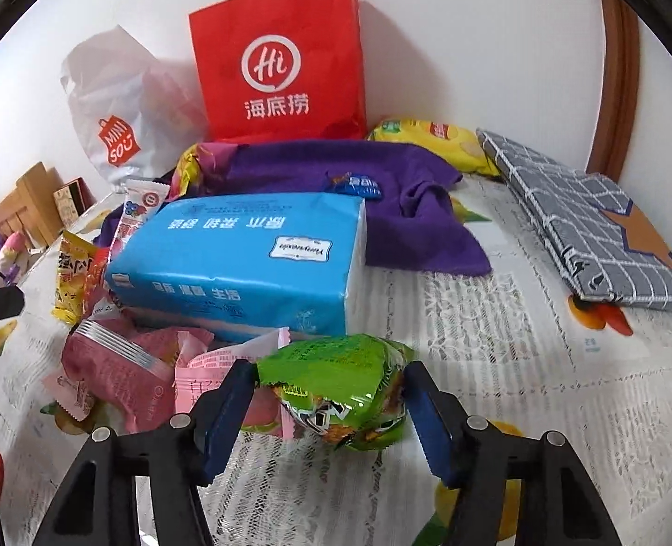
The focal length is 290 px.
Could you estimate how far the red paper bag located at (281,63) is from the camera?
Answer:
294mm
Which object lies further away from the lens, the fruit-print tablecloth located at (485,328) or the green snack packet located at (346,384)?
Answer:
the fruit-print tablecloth
Based on this photo, what's the distance between the blue tissue pack located at (239,263) and the purple cloth located at (417,198)?
Answer:
151mm
depth of the purple cloth located at (417,198) relative to the blue tissue pack located at (239,263), how much more
Answer:
89mm
Which is nearer in depth, the spot at pixel (167,124) or the spot at pixel (120,373)?
Answer:
the spot at pixel (120,373)
